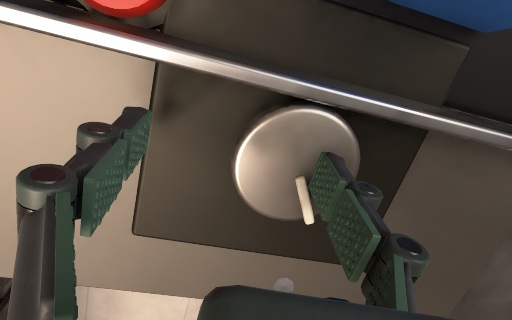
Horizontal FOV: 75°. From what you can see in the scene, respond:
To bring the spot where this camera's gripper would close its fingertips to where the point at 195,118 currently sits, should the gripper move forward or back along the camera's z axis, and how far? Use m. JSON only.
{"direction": "forward", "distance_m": 0.031}

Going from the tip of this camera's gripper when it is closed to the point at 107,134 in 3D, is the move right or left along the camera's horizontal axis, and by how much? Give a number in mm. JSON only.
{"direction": "left", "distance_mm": 49}

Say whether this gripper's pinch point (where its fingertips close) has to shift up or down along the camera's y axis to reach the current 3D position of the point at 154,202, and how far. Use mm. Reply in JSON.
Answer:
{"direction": "down", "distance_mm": 26}

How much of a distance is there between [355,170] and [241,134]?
70 millimetres

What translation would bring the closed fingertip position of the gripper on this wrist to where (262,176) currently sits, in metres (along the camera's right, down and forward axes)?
(0.014, 0.007, 0.021)

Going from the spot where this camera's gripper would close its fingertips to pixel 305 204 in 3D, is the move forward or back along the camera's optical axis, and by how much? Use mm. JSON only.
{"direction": "forward", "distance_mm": 27}

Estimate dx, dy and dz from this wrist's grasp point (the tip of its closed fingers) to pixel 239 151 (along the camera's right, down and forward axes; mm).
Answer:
(2, -7, 13)

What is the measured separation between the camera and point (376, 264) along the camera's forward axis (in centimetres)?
12.5

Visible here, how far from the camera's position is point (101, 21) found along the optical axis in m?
0.16

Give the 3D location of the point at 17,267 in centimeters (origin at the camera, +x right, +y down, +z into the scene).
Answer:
(-5.8, 2.6, 8.2)

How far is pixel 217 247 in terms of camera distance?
25.6 centimetres

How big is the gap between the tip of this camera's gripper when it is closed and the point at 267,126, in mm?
27

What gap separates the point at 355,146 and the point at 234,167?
7.0cm

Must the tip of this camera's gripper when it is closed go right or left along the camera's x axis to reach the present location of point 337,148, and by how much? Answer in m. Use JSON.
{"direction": "right", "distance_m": 0.057}

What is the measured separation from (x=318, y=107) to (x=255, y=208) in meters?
0.07

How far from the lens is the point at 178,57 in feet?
0.52

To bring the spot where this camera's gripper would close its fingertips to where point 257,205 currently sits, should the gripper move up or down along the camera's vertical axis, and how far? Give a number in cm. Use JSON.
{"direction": "down", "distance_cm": 2.5}

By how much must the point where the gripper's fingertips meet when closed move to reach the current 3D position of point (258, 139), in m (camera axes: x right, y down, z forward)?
(0.012, -0.013, 0.010)

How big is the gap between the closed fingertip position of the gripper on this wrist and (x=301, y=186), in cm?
4.4

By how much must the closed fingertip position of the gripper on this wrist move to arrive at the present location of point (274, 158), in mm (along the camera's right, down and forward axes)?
(21, -3, 17)
